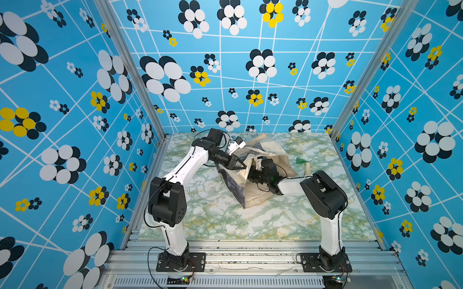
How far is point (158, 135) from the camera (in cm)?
122.4
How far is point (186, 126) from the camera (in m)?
1.203
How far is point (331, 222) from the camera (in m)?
0.556
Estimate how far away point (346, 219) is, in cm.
87.0
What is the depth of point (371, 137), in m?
0.919
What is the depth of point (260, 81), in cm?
97.7
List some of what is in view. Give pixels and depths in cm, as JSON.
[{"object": "aluminium frame rail base", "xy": [229, 264], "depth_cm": 76.3}]
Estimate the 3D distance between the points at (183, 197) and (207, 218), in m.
0.417
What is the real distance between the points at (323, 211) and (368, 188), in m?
0.593
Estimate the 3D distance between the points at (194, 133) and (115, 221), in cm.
68.1
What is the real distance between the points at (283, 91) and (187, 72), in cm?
53.5
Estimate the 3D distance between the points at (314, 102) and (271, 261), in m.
0.885
